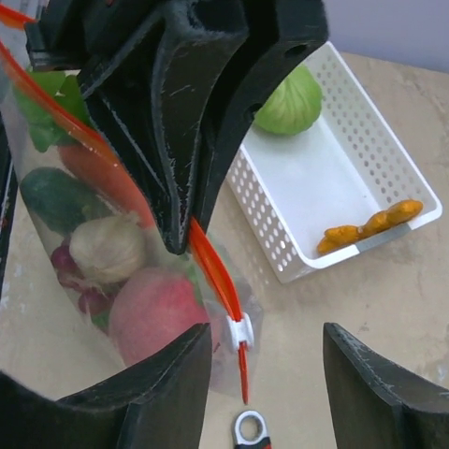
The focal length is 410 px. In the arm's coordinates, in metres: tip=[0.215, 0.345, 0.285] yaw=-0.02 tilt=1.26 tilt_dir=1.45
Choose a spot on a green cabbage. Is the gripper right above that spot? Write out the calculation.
Green cabbage: pixel (289, 112)
Going straight down, the gripper lands at: (170, 407)
Gap right in the picture ~ 0.096 m
Gap up in the picture ~ 0.326 m
Picture right, in the arm's axes = (cos(yaw), sin(yaw)) = (cos(-0.02), sin(-0.02)) = (1.000, -0.020)
Picture up, in the arm's axes = (-sin(yaw), cos(yaw)) = (0.020, 1.000)
Move = gap right * picture right + gap up * picture up = 0.096 * (1.000, -0.020) + 0.326 * (0.020, 1.000) = (0.103, 0.324) m
Goal = tip + move = (0.215, 0.345) + (0.103, 0.324) = (0.318, 0.669) m
Distance to move = sqrt(0.103**2 + 0.324**2) = 0.340 m
Lined up (within 0.02 m)? 0.340 >= 0.02, so no
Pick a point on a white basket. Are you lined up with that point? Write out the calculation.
White basket: pixel (313, 180)
Going straight down, the gripper lands at: (170, 407)
Gap right in the picture ~ 0.155 m
Gap up in the picture ~ 0.284 m
Picture right, in the arm's axes = (cos(yaw), sin(yaw)) = (cos(-0.02), sin(-0.02)) = (1.000, -0.020)
Picture up, in the arm's axes = (-sin(yaw), cos(yaw)) = (0.020, 1.000)
Move = gap right * picture right + gap up * picture up = 0.155 * (1.000, -0.020) + 0.284 * (0.020, 1.000) = (0.161, 0.281) m
Goal = tip + move = (0.215, 0.345) + (0.161, 0.281) = (0.376, 0.626) m
Distance to move = sqrt(0.161**2 + 0.281**2) = 0.324 m
Lined up (within 0.02 m)? 0.324 >= 0.02, so no
